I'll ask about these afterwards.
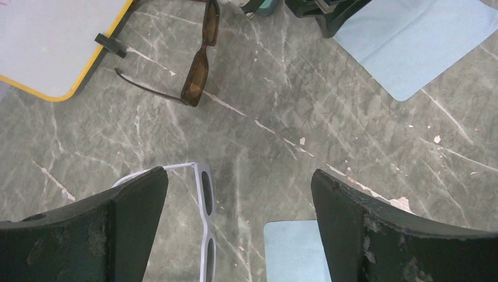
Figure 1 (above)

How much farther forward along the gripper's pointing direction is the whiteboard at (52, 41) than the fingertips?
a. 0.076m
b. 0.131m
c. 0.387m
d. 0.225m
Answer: d. 0.225m
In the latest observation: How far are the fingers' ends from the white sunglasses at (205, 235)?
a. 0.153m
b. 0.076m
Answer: a. 0.153m
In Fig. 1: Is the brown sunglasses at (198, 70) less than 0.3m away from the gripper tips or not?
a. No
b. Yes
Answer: b. Yes
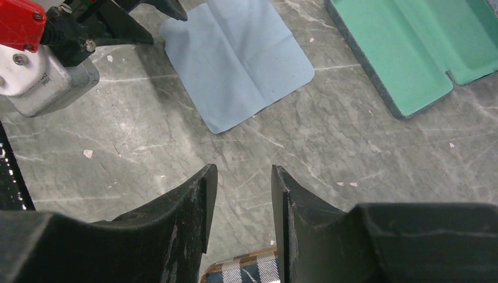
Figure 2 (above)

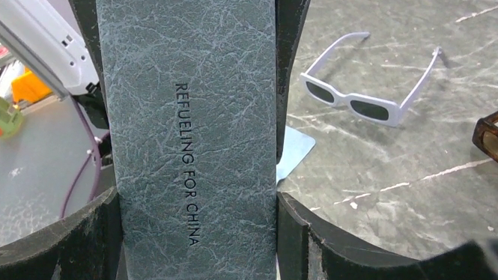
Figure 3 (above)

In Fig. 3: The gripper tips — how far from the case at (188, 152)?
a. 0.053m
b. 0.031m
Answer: b. 0.031m
